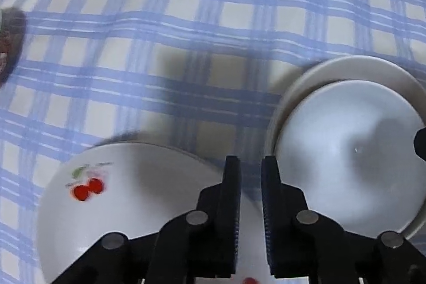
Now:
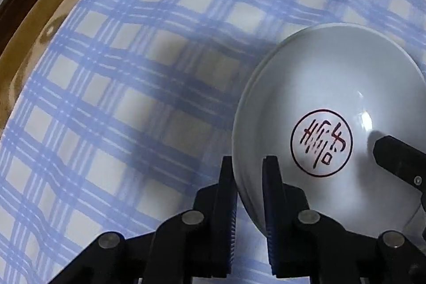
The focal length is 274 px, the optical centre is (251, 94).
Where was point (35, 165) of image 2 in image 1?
out of view
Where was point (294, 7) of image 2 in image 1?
out of view
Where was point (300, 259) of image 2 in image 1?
on the gripper
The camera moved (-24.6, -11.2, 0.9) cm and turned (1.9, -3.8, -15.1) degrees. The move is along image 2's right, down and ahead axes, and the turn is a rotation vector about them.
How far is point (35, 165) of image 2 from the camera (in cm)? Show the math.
In image 1: out of view, so can't triangulate
Estimated depth ≈ 18.7 cm
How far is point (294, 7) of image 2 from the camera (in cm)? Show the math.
In image 1: out of view, so can't triangulate
Estimated depth ≈ 25.2 cm
